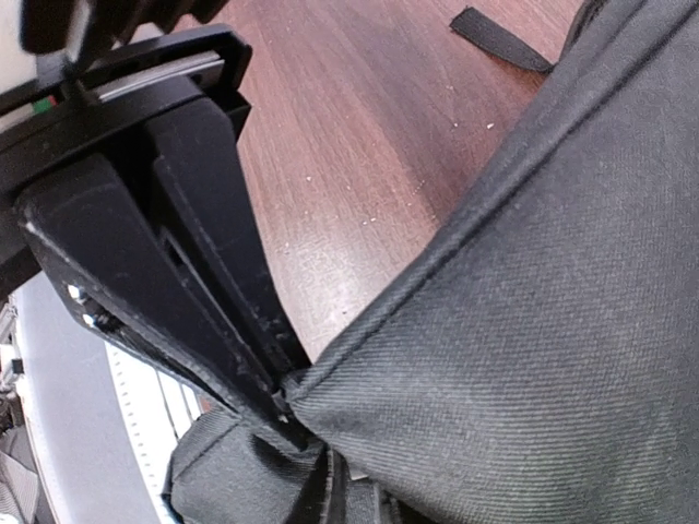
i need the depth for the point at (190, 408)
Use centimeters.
Approx. 27.7 cm

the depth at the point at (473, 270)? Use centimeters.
Approx. 6.2 cm

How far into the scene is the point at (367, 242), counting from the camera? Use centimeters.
Approx. 22.9 cm

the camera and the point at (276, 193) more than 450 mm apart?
No

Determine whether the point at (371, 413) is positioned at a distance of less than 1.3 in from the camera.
No

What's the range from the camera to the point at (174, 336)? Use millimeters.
Approx. 62 mm

